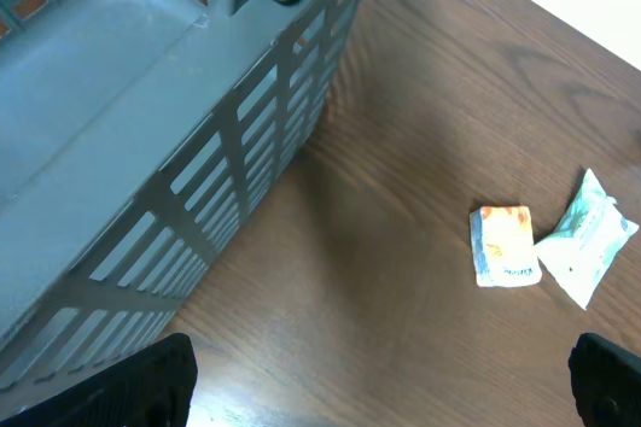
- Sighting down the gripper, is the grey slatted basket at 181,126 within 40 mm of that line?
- nope
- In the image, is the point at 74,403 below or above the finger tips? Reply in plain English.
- In the image, the point at 74,403 is below the finger tips.
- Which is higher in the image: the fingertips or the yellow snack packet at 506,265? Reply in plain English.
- In the image, the yellow snack packet at 506,265 appears higher than the fingertips.
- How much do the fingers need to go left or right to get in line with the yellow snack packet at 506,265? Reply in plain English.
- Lining my fingers up with the yellow snack packet at 506,265 takes a sideways move of 117 mm right.
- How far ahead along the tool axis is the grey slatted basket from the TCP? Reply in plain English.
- Looking down the gripper's axis, the fingertips are behind the grey slatted basket by 17 mm.
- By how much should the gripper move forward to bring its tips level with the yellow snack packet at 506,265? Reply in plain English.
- Measured along the approach axis, the fingertips are short of the yellow snack packet at 506,265 by 235 mm.
